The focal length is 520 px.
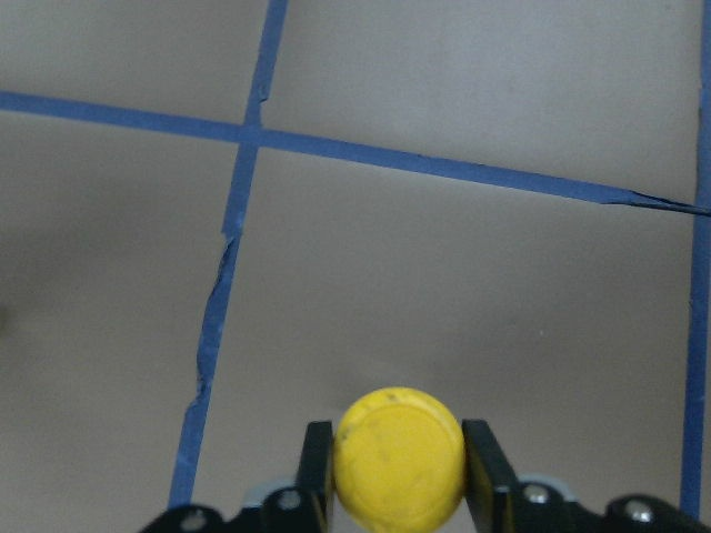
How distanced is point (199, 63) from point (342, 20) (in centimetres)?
7.8

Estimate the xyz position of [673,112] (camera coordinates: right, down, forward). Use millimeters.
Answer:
(169, -82, 274)

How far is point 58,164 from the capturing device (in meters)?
0.255

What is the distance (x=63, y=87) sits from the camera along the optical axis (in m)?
0.261

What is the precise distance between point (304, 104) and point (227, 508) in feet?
0.650

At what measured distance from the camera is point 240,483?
0.237 meters

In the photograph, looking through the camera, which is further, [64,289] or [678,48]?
[678,48]

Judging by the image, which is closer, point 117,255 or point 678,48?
point 117,255

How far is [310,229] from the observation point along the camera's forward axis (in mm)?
256

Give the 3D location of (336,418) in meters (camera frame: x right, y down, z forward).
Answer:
(-0.010, 0.071, 0.243)

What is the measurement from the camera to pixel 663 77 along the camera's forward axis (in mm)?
277

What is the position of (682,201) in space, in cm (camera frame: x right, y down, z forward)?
(16.9, -3.4, 26.8)

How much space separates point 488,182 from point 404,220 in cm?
4.7

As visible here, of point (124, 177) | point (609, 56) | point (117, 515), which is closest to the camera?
point (117, 515)

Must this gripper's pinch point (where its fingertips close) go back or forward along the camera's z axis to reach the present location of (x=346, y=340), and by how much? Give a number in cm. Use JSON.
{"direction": "forward", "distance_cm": 8.9}

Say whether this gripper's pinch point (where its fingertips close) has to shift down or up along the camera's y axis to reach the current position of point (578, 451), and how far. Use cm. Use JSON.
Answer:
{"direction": "down", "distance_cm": 3.1}

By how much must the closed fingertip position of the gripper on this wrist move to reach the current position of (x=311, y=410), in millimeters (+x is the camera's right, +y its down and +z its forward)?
(-33, 10, 83)

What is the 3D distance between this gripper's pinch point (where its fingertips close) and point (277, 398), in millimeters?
97

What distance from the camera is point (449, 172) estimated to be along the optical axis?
263 millimetres

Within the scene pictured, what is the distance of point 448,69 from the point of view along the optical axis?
0.272 metres

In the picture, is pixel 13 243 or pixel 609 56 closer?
pixel 13 243

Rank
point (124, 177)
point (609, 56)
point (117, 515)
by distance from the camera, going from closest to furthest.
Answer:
point (117, 515)
point (124, 177)
point (609, 56)

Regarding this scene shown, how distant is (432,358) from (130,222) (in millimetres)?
161

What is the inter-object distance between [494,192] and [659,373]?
4.74 inches

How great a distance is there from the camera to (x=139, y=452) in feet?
0.776

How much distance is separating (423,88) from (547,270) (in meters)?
0.113

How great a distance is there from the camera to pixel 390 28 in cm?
27.4
